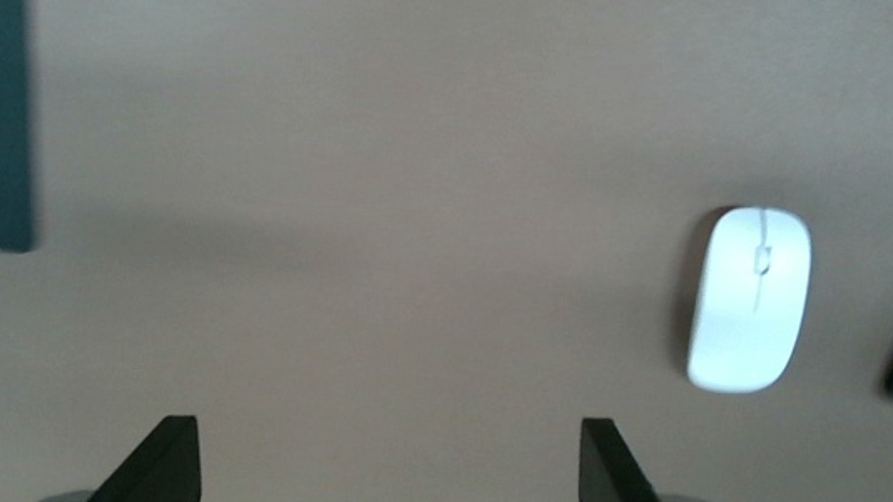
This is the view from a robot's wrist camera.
The longest side of the mouse is approximately 4 inches.
The mouse measures 2 inches across.
